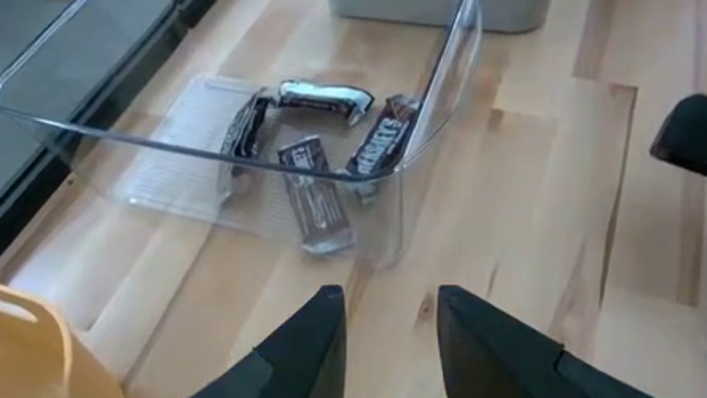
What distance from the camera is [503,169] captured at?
32.3cm

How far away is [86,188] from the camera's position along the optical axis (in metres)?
0.361

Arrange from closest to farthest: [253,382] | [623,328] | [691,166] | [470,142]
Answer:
[253,382]
[691,166]
[623,328]
[470,142]

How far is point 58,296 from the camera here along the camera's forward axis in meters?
0.310

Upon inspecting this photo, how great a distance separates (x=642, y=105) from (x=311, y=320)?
33.0 cm

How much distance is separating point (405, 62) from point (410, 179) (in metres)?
0.112

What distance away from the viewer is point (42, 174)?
0.356 metres

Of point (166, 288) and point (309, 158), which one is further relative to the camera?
point (309, 158)

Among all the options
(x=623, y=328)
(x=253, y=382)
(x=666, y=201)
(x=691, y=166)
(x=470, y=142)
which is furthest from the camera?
(x=470, y=142)

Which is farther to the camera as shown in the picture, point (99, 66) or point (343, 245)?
point (99, 66)

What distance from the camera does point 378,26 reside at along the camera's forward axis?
0.423 m

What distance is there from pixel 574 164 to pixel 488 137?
0.055 meters

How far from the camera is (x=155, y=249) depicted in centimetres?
32.1

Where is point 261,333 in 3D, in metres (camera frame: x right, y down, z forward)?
(-0.050, 0.073, 0.278)

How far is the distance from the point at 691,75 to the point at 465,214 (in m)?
0.188

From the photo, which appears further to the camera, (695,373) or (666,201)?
(666,201)

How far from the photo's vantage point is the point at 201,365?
272 millimetres

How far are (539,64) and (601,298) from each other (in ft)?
0.598

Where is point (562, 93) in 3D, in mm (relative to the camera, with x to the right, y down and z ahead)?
(142, -72, 353)

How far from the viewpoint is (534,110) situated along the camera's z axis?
348 millimetres

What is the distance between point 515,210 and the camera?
304mm

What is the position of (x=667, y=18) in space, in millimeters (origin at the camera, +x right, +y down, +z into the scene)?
(231, -133, 384)

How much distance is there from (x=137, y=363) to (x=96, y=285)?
0.209 feet
